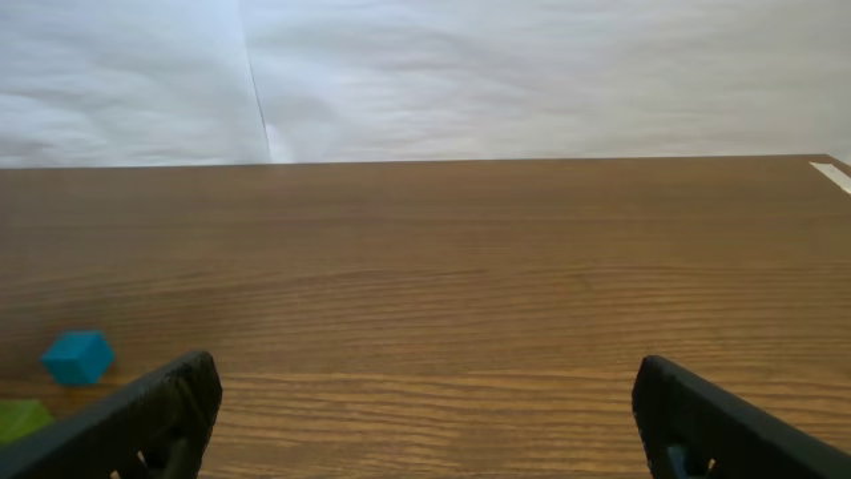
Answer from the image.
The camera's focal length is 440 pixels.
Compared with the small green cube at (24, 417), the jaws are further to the right in the image.
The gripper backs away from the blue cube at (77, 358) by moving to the right.
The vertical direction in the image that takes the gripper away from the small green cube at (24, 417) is up.
